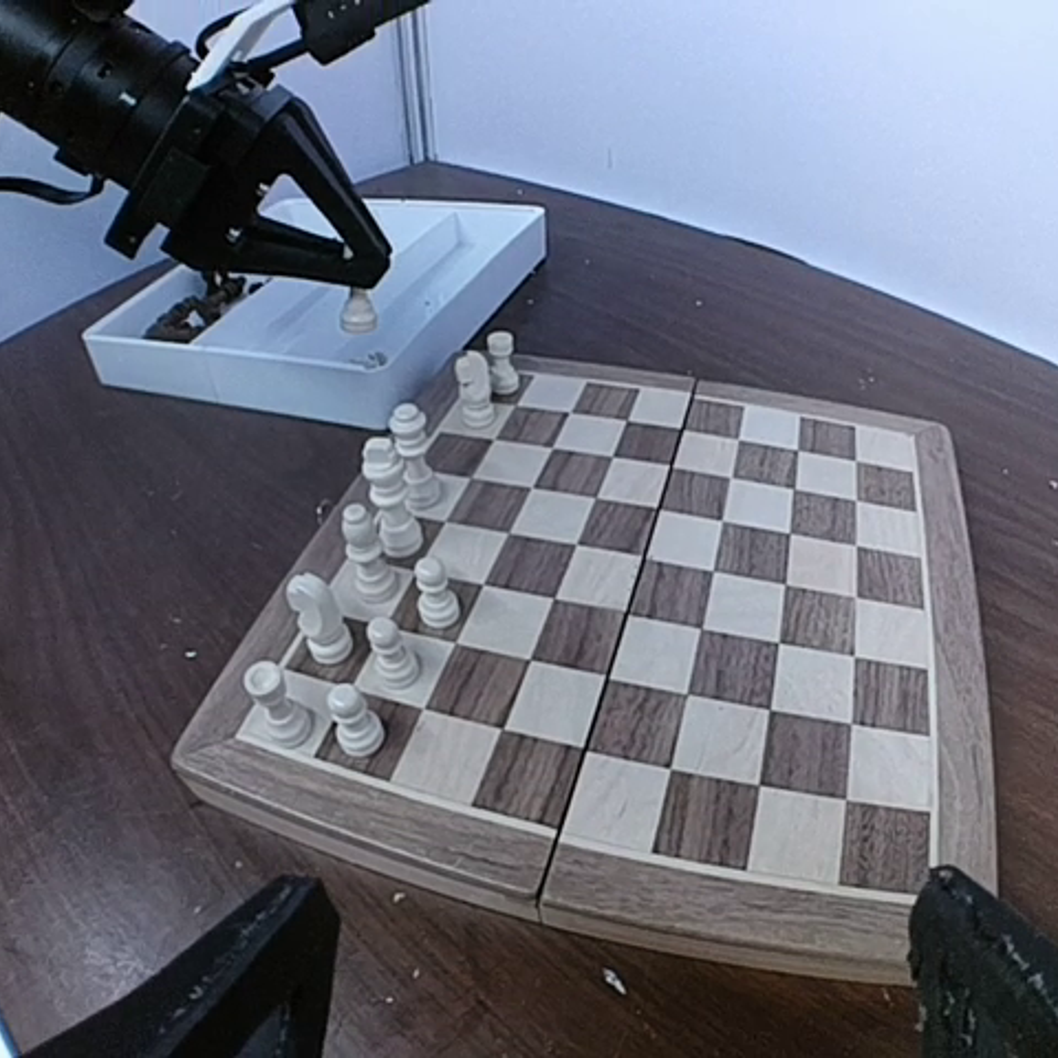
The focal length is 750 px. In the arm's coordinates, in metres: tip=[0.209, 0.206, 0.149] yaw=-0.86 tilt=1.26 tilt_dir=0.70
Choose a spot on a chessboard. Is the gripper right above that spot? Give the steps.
Chessboard: at (695, 732)
Spot straight below the gripper: below the image
Error right in the image: about 0.029 m
Error up in the image: about 0.106 m
Image right, in the arm's axes = (cos(yaw), sin(yaw)) = (cos(-0.86), sin(-0.86)) = (0.652, -0.758)
Image up, in the arm's axes = (-sin(yaw), cos(yaw)) = (0.758, 0.652)
Move = error right * image right + error up * image up = 0.029 * (0.652, -0.758) + 0.106 * (0.758, 0.652) = (0.099, 0.047) m
Goal = tip + move = (0.209, 0.206) + (0.099, 0.047) = (0.308, 0.253) m
Length of the move = sqrt(0.099^2 + 0.047^2) = 0.110 m
Lined up (within 0.02 m)? 0.110 >= 0.02, so no
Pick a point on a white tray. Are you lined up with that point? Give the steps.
White tray: at (274, 369)
Spot straight below the gripper: below the image
Error right in the image: about -0.194 m
Error up in the image: about 0.332 m
Image right, in the arm's axes = (cos(yaw), sin(yaw)) = (cos(-0.86), sin(-0.86)) = (0.652, -0.758)
Image up, in the arm's axes = (-sin(yaw), cos(yaw)) = (0.758, 0.652)
Move = error right * image right + error up * image up = -0.194 * (0.652, -0.758) + 0.332 * (0.758, 0.652) = (0.125, 0.364) m
Goal = tip + move = (0.209, 0.206) + (0.125, 0.364) = (0.334, 0.570) m
Length of the move = sqrt(0.125^2 + 0.364^2) = 0.385 m
Lined up (within 0.02 m)? 0.385 >= 0.02, so no
